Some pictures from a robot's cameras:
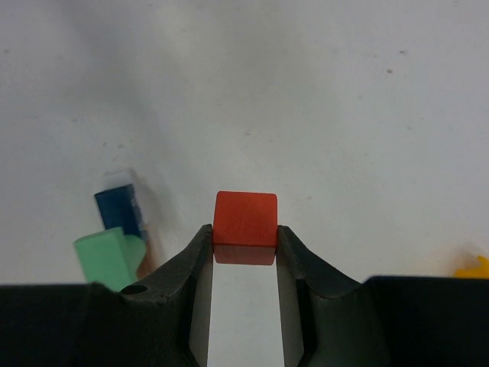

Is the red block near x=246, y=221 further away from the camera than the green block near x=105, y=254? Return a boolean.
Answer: False
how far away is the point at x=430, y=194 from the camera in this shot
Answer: 36.1 cm.
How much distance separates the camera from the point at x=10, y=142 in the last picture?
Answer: 29.1 cm.
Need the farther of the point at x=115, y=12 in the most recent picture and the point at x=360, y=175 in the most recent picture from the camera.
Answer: The point at x=360, y=175 in the most recent picture.
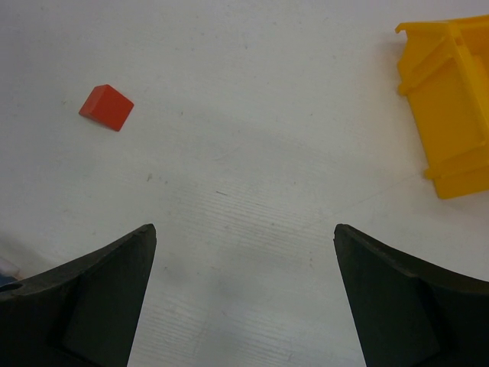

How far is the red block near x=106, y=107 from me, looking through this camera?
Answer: 24.3 cm.
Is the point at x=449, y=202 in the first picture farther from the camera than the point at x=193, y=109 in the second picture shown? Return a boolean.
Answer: True
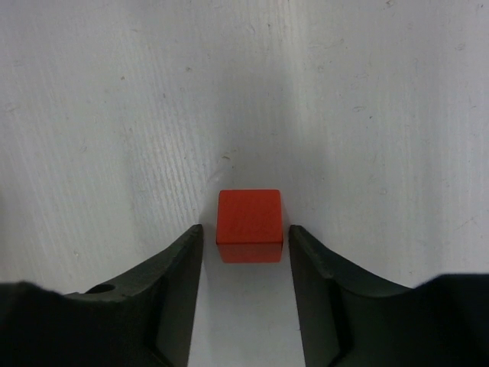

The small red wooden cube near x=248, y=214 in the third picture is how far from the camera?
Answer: 13.9 cm.
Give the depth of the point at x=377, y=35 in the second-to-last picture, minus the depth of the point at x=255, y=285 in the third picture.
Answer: 14.4 cm.
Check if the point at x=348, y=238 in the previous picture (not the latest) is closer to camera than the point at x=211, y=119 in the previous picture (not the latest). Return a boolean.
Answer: True
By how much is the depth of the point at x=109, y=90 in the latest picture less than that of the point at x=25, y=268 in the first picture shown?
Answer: 16.4 cm.
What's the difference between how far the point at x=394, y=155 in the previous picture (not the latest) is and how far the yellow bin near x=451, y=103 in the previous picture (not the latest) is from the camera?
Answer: 4.2 cm.
